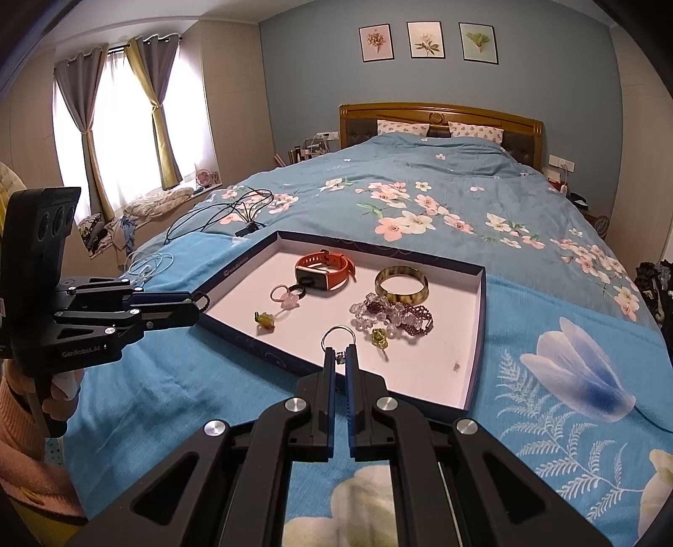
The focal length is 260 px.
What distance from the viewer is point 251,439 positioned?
2.45 inches

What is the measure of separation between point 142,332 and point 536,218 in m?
1.036

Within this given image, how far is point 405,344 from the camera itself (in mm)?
229

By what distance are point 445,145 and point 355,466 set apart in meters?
1.949

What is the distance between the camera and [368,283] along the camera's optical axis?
1.008ft

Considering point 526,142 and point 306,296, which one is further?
point 526,142

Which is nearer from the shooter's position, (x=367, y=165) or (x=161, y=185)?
(x=367, y=165)

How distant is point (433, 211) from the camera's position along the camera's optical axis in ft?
2.092

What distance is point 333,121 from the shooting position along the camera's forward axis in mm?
2170

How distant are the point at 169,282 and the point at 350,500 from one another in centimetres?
39.4

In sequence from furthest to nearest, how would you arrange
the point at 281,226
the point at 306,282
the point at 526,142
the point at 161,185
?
the point at 161,185, the point at 526,142, the point at 281,226, the point at 306,282

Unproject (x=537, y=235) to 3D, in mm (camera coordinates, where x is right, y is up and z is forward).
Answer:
(596, 168, 591)

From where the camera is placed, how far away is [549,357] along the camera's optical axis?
185 mm

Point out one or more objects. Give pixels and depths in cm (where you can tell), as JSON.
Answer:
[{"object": "white floor", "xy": [442, 370], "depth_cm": 20.1}, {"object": "mottled bangle", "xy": [402, 286]}, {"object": "silver ring", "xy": [339, 337]}, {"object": "orange smartwatch", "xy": [324, 272], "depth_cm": 28.9}]

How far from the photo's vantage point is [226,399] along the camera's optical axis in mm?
195

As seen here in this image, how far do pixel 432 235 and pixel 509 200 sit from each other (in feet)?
1.999

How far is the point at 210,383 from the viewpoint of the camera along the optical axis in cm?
20.9

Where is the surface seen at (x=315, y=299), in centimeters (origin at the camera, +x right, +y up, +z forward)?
(-2.6, -0.9, 29.2)
